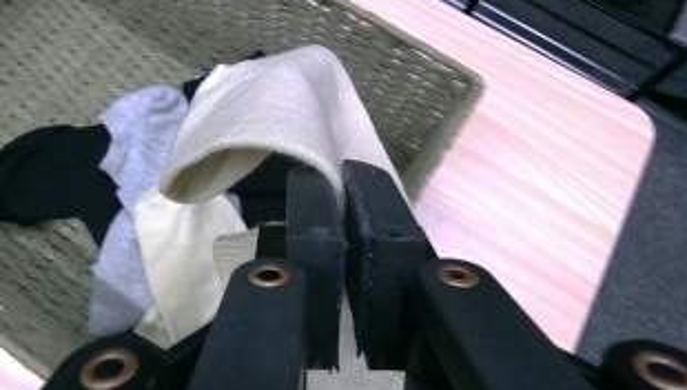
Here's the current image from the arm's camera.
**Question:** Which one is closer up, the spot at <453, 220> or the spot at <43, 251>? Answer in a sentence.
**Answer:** Between the spot at <453, 220> and the spot at <43, 251>, the one closer to the camera is the spot at <43, 251>.

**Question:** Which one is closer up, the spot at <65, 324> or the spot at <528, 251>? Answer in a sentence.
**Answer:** Between the spot at <65, 324> and the spot at <528, 251>, the one closer to the camera is the spot at <65, 324>.

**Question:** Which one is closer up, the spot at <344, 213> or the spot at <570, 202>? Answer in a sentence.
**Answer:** Between the spot at <344, 213> and the spot at <570, 202>, the one closer to the camera is the spot at <344, 213>.

